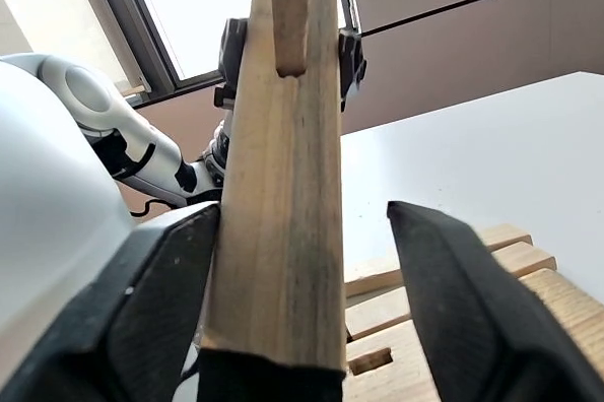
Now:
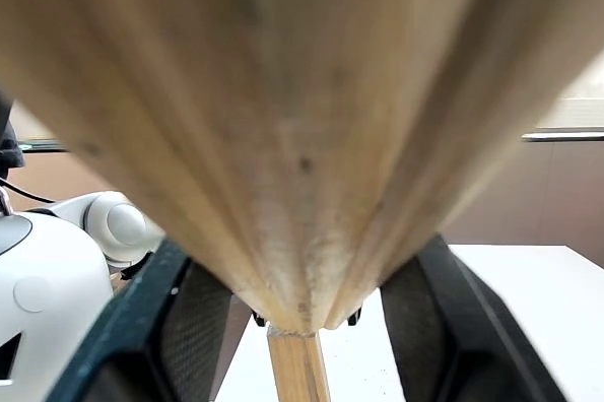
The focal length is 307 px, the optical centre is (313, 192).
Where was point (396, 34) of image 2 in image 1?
out of view
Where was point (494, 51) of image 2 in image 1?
out of view
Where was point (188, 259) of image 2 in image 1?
on the gripper
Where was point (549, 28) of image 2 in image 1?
out of view
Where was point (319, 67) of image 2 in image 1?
out of view
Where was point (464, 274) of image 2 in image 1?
on the gripper
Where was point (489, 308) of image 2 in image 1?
on the gripper
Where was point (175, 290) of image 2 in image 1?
on the gripper
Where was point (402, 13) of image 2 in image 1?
out of view
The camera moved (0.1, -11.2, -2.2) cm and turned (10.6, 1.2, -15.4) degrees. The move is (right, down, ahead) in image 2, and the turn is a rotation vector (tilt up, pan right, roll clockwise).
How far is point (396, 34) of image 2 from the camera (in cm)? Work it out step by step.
Same point in image 1: out of view, so can't triangulate
Depth ≈ 3.7 cm
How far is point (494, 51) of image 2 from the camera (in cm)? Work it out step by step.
Same point in image 1: out of view, so can't triangulate
Depth ≈ 3.9 cm
